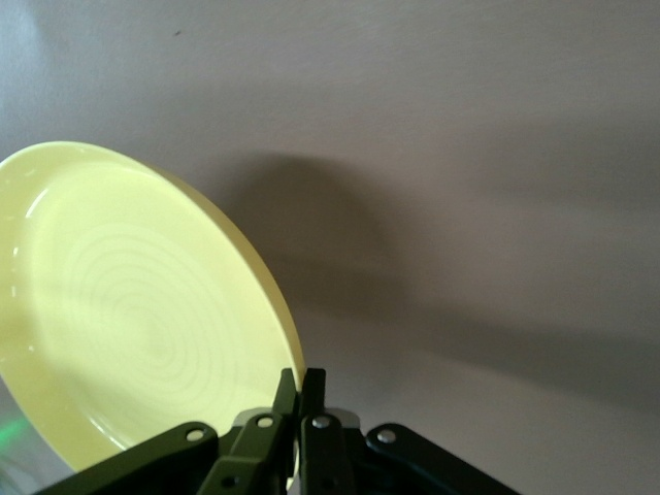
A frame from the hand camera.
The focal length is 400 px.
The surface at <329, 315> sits 10 inches from the camera.
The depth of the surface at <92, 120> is 11 inches.
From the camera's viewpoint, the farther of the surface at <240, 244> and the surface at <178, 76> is the surface at <178, 76>.
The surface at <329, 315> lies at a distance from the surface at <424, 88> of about 5 inches.
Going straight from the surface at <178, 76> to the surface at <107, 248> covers 4 inches.
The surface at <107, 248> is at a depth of 7 inches.
